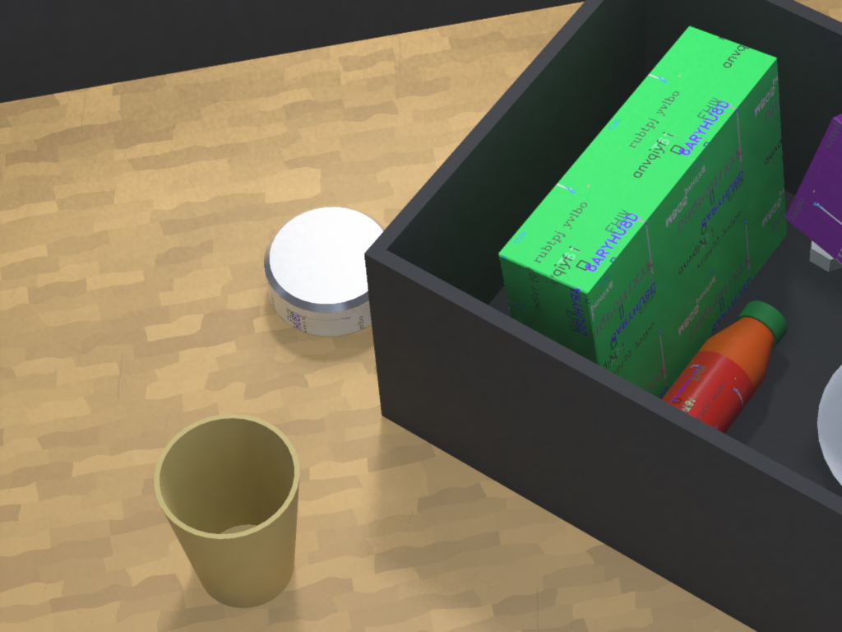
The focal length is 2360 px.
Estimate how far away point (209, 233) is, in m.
1.572
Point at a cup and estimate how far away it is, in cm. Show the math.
Location: (229, 497)
Edges: (161, 506), (297, 514)
Apparent span = √((297 - 161)² + (514 - 506)²) = 136 px
Real span ≈ 7.8 cm
Depth = focal length × real span / apparent span = 2360 × 7.8 / 136 = 135.4 cm
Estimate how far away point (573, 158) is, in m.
1.530
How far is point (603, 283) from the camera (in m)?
1.333
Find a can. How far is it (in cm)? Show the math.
Location: (321, 271)
Edges: (311, 334), (329, 207)
Apparent span = √((329 - 311)² + (334 - 207)²) = 128 px
Real span ≈ 8.6 cm
Depth = focal length × real span / apparent span = 2360 × 8.6 / 128 = 158.6 cm
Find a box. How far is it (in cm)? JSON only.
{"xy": [659, 216], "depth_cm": 136.1}
